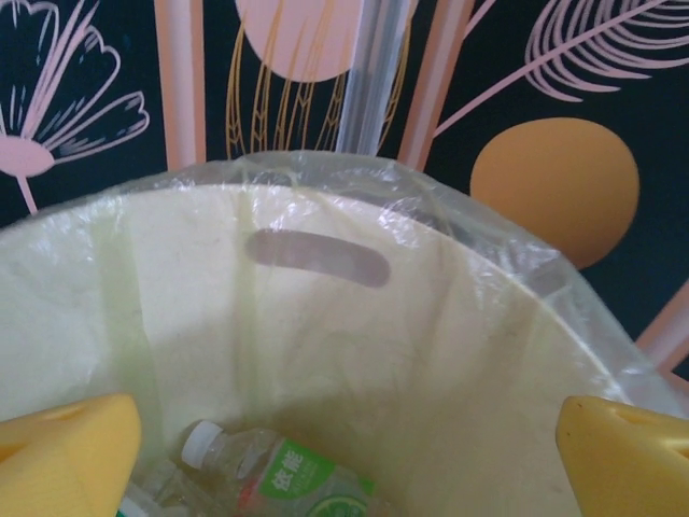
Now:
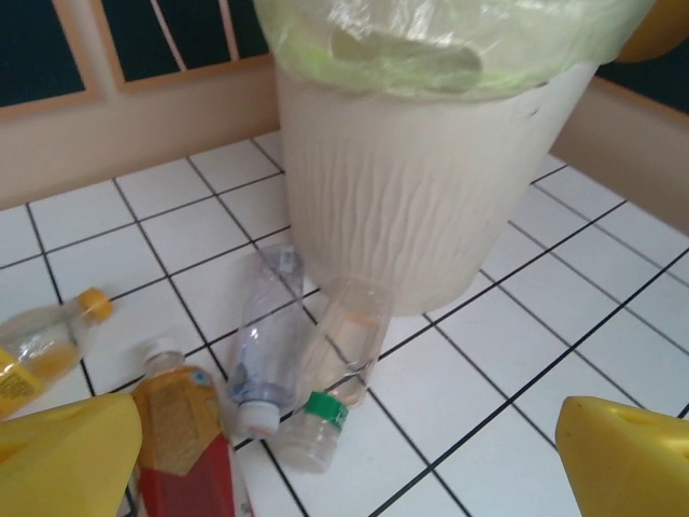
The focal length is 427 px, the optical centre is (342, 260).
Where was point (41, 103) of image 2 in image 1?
out of view
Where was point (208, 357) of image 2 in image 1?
out of view
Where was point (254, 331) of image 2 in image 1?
out of view
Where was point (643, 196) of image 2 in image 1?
hidden
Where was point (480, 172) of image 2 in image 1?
out of view
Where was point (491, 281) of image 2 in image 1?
out of view
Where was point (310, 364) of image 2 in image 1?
out of view
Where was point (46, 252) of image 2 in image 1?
out of view
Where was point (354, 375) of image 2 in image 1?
out of view
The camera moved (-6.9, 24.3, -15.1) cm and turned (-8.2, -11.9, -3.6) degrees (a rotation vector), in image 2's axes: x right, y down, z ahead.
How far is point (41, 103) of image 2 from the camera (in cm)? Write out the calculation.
In image 1: out of view, so can't triangulate
Depth ~ 46.3 cm
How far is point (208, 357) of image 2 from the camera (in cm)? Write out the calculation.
In image 1: out of view, so can't triangulate
Depth ~ 39.0 cm
